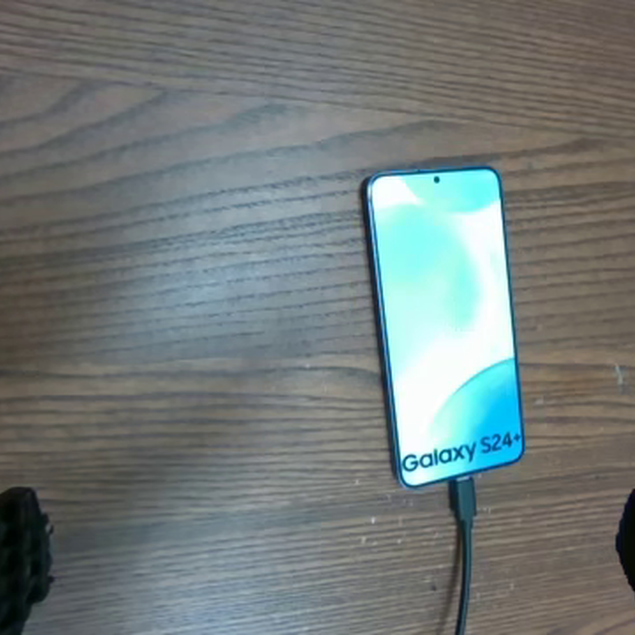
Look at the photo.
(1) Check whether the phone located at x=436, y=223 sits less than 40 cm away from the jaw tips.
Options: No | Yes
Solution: Yes
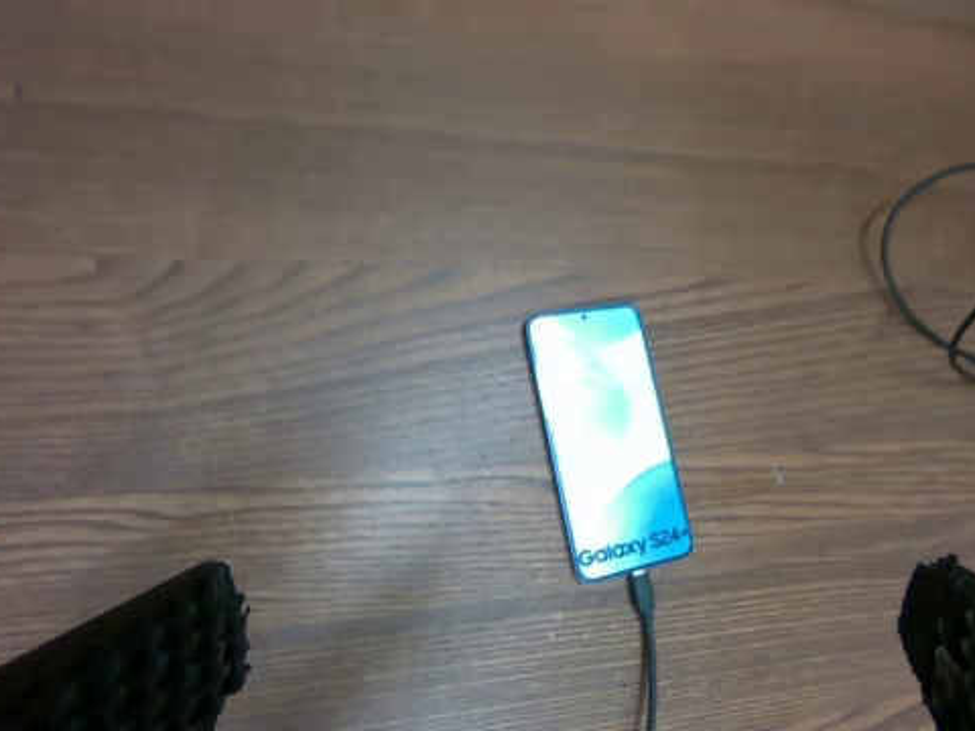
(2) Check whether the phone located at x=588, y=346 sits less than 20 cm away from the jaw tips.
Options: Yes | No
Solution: No
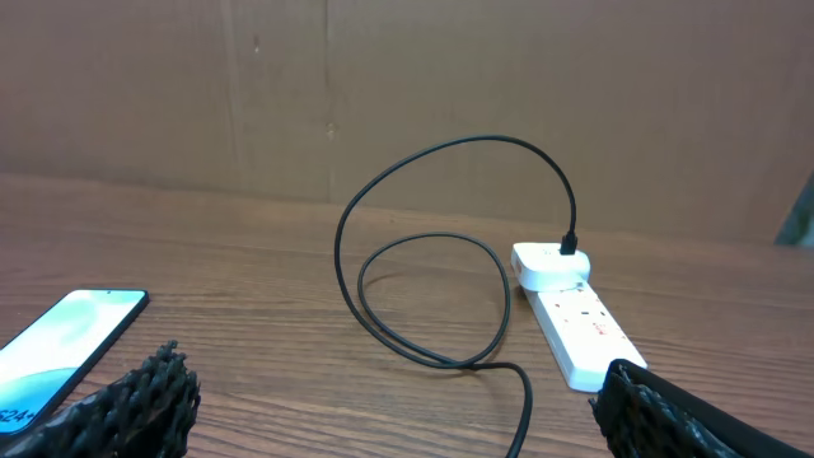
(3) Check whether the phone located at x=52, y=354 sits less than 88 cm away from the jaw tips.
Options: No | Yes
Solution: Yes
